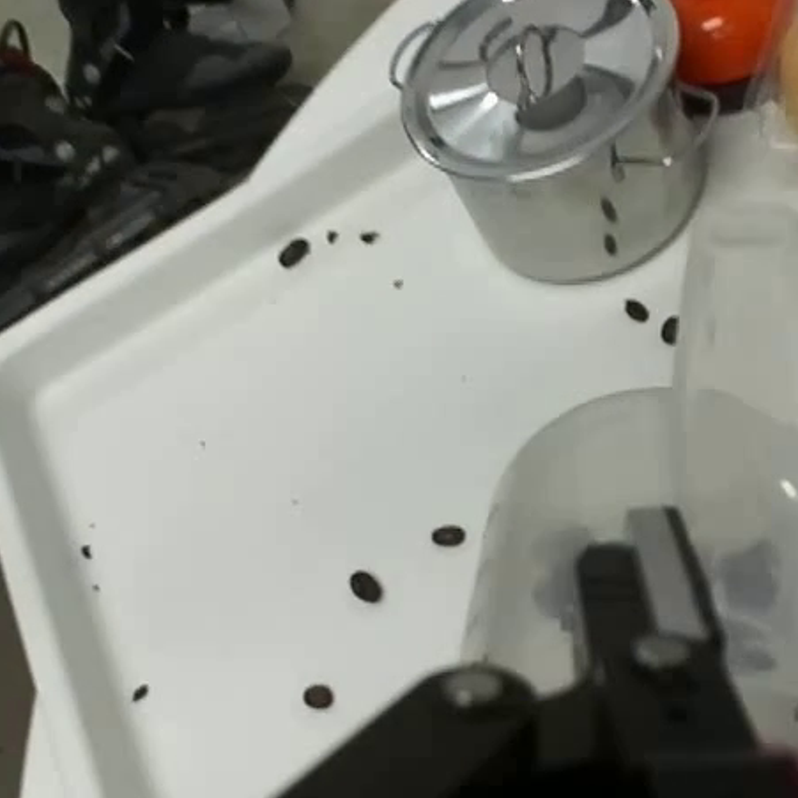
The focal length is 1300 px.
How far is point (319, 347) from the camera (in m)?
0.502
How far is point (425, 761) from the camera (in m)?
0.111
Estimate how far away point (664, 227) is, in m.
0.457
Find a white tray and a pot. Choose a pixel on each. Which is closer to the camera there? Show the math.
White tray: pixel (245, 418), depth ≈ 49.8 cm
Pot: pixel (544, 117), depth ≈ 42.2 cm
Compare the depths: 42.2 < 49.8
Answer: pot
